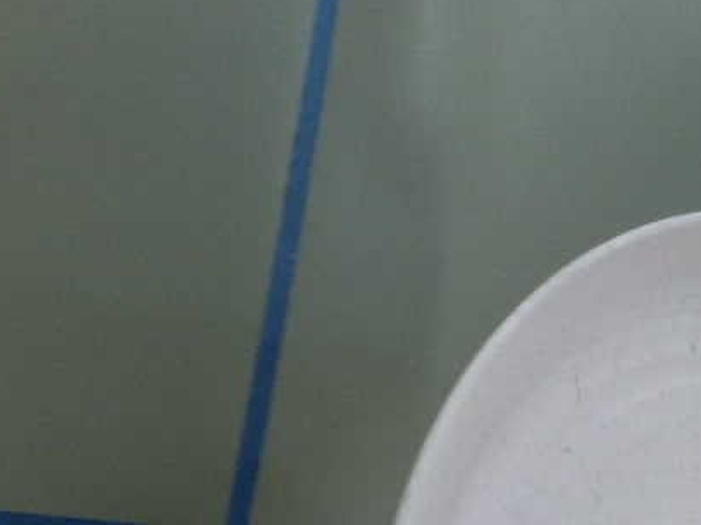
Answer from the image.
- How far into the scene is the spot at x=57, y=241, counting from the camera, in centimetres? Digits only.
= 28.8
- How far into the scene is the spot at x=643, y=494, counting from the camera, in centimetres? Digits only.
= 20.0
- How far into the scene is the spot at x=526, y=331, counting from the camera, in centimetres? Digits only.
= 17.9
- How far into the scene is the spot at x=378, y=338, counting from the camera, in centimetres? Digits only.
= 33.9
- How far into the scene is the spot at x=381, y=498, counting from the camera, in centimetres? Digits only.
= 32.8
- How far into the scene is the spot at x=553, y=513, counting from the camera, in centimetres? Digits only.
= 19.1
